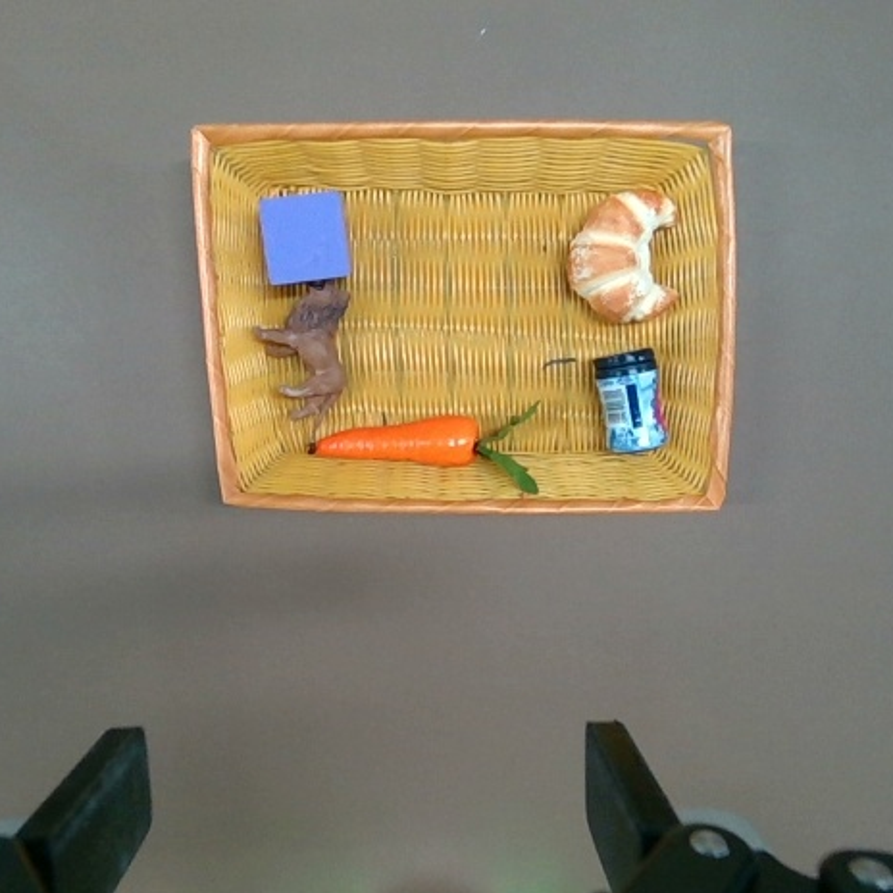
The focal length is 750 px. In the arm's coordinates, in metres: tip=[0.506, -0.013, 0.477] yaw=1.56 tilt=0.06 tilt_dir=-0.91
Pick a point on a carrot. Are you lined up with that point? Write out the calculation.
Carrot: at (445, 441)
Spot straight below the gripper: (425, 455)
Offset right in the picture ≈ 0.016 m
Offset up in the picture ≈ 0.011 m
Picture right, in the arm's axes = (cos(yaw), sin(yaw)) = (cos(1.56), sin(1.56)) = (0.011, 1.000)
Picture up, in the arm's axes = (-sin(yaw), cos(yaw)) = (-1.000, 0.011)
Move = offset right × picture right + offset up × picture up = 0.016 × (0.011, 1.000) + 0.011 × (-1.000, 0.011) = (-0.011, 0.016) m
Goal = tip + move = (0.506, -0.013) + (-0.011, 0.016) = (0.495, 0.003) m
Length of the move = √((-0.011)² + 0.016²) = 0.019 m
Lined up (within 0.02 m)? 0.019 < 0.02, so yes
